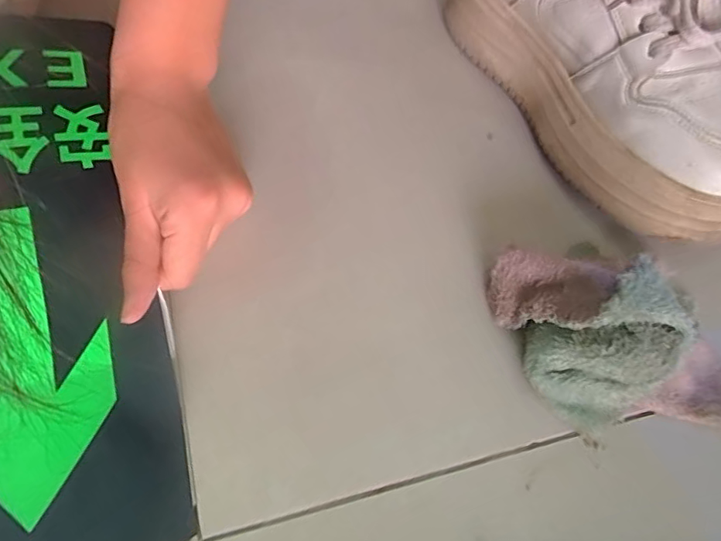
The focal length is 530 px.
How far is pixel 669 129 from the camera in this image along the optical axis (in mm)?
281

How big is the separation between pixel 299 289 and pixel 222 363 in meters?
0.057

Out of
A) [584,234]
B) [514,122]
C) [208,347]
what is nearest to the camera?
[208,347]

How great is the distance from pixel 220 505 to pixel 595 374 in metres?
0.187

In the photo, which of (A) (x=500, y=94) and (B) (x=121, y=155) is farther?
(A) (x=500, y=94)

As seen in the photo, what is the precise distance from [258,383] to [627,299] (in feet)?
0.596

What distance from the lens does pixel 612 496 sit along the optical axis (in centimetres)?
25.5

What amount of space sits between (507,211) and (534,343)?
9.6cm

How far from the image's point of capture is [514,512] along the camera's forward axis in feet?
0.812

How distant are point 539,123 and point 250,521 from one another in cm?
29.5

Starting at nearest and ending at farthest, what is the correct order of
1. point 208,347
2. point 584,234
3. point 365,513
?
point 365,513, point 208,347, point 584,234

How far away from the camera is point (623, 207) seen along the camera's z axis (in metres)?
0.312

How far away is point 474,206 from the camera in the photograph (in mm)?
334

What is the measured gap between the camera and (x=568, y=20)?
1.030 feet

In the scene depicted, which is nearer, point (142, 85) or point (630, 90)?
point (142, 85)

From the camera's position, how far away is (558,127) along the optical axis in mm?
336

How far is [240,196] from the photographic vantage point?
0.852ft

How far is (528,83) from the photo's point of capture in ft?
1.172

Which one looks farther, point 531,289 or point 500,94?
point 500,94

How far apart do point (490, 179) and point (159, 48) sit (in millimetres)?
213

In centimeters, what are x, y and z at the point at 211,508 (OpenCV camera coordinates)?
(-6.8, 10.9, 23.8)

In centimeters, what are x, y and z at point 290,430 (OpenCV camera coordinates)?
(-3.5, 7.9, 25.7)

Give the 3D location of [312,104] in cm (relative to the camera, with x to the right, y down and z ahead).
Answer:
(-3.4, -11.7, 36.6)
